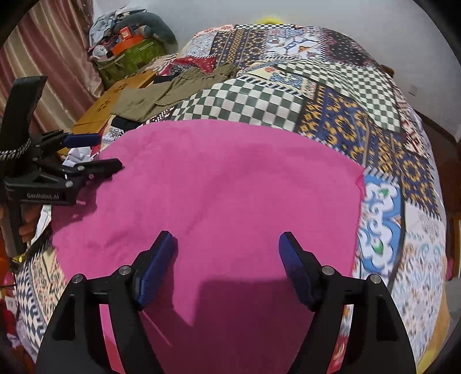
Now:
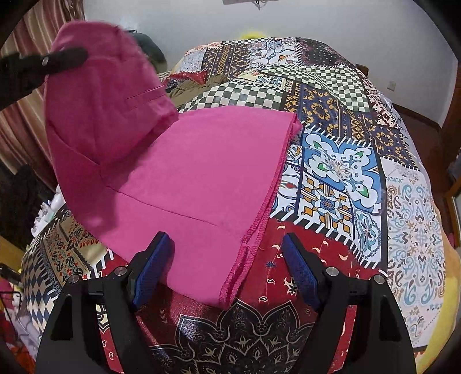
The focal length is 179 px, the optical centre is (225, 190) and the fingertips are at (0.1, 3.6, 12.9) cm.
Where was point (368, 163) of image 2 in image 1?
[391, 209]
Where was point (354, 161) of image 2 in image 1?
[376, 202]
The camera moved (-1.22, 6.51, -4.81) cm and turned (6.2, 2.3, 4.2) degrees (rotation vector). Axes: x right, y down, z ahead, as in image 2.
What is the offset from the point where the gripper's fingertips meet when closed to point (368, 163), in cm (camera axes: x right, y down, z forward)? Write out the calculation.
Match in image 1: (391, 209)
Lens distortion: too large to triangulate
Estimated depth ≈ 20.2 cm
Right of the camera ≈ 21.3 cm
Down from the camera ≈ -4.1 cm
Offset = (right, down, depth) - fingertips = (21.3, -4.1, 20.2) - (0.1, 3.6, 12.9) = (21.2, -7.7, 7.3) cm
Between the fingers? no
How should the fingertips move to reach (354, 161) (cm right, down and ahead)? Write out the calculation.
Match in image 1: (376, 202)
Lens distortion: too large to triangulate
Estimated depth ≈ 22.0 cm
Right of the camera ≈ 19.8 cm
Down from the camera ≈ -4.5 cm
Offset = (right, down, depth) - fingertips = (19.8, -4.5, 22.0) - (0.1, 3.6, 12.9) = (19.7, -8.1, 9.1) cm
Between the fingers? no
